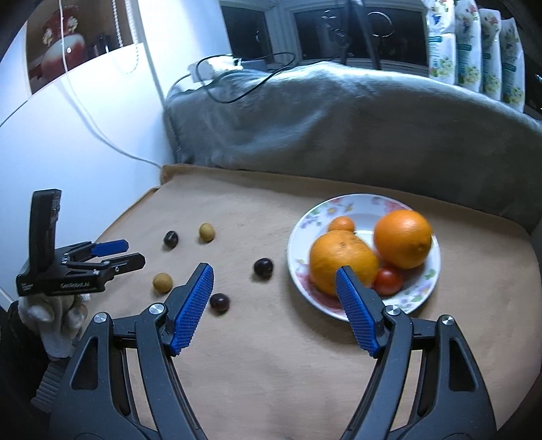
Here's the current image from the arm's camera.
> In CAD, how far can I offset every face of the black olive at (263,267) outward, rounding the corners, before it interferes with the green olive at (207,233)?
4 inches
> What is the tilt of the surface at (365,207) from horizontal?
31°
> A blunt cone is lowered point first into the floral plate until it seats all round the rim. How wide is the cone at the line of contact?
7 inches
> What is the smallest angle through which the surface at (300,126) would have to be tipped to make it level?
68°
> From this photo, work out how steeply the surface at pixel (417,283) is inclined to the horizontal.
33°
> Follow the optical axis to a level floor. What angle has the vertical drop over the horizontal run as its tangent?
43°
